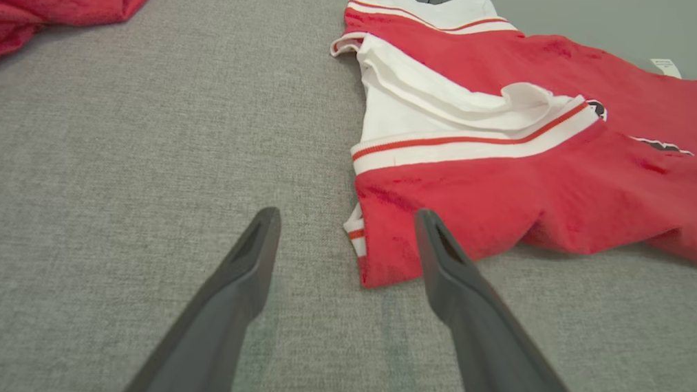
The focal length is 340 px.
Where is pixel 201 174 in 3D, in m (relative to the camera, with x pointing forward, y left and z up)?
(0.151, 0.068, 0.010)

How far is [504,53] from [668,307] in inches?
8.02

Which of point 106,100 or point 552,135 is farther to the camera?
point 552,135

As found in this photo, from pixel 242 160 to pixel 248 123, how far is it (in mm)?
26

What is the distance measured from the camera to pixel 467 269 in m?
0.081

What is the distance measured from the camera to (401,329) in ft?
0.436

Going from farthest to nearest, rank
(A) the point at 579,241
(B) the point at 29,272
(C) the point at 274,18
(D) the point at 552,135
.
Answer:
(C) the point at 274,18, (D) the point at 552,135, (A) the point at 579,241, (B) the point at 29,272

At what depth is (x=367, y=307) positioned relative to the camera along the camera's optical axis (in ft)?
0.440

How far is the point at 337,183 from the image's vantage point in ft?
0.539

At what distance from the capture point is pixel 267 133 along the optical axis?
0.568 feet

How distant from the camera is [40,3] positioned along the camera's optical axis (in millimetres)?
169

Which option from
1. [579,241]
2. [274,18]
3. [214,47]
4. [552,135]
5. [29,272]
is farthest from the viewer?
[274,18]

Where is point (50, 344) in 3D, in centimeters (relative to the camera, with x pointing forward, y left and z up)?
(10.3, 10.0, -5.0)

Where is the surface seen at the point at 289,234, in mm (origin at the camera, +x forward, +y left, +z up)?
(144, 26, -17)

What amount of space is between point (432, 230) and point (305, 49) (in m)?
0.179

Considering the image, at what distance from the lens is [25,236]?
119 mm

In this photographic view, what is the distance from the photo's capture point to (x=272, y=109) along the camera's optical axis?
184 mm

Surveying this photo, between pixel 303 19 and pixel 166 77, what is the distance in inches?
4.73

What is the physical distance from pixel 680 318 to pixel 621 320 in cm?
4.0

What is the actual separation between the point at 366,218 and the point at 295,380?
0.221 ft

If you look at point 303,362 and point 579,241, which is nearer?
point 303,362

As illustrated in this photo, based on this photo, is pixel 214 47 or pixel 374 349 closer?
pixel 374 349

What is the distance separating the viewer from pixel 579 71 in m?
0.293
